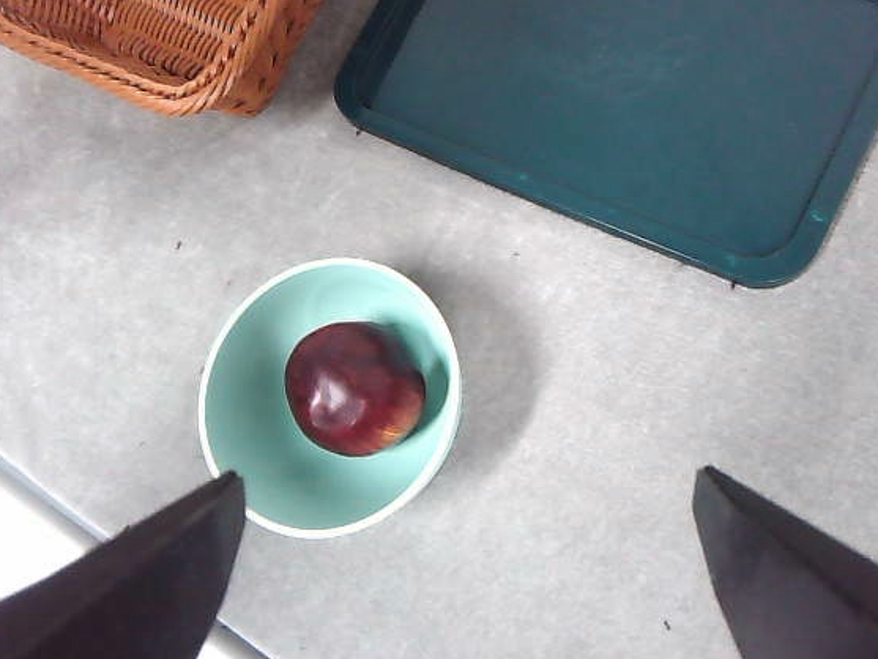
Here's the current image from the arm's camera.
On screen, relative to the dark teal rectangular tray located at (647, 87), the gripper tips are lower.
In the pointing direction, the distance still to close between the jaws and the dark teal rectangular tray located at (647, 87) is 27.3 centimeters.
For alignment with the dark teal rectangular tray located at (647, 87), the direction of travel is right.
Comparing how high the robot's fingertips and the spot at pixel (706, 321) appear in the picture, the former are lower.
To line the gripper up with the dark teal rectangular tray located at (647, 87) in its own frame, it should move 8.9 centimeters to the right and 5.2 centimeters up.
